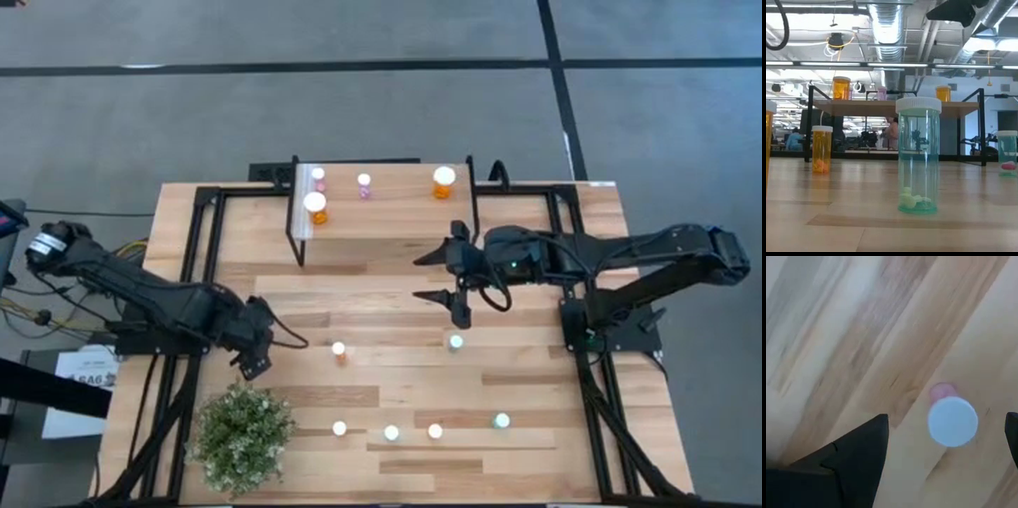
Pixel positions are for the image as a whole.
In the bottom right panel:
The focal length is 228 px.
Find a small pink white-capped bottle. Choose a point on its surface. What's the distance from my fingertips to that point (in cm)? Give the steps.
Where the fingertips would meet: at (947, 423), depth ≈ 11.0 cm
Small pink white-capped bottle: at (951, 419), depth ≈ 12.0 cm
Ahead = object depth - fingertip depth = 12.0 - 11.0 = 1.0 cm
Right of the fingertips ≈ 0.3 cm
Down from the fingertips ≈ -0.1 cm
Straight-line distance = sqrt(ahead^2 + right^2 + down^2) = sqrt(1.0^2 + 0.3^2 + (-0.1)^2) = 1.0 cm
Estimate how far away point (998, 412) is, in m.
0.18
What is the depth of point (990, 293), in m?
0.17
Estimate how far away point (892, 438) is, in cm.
18.4
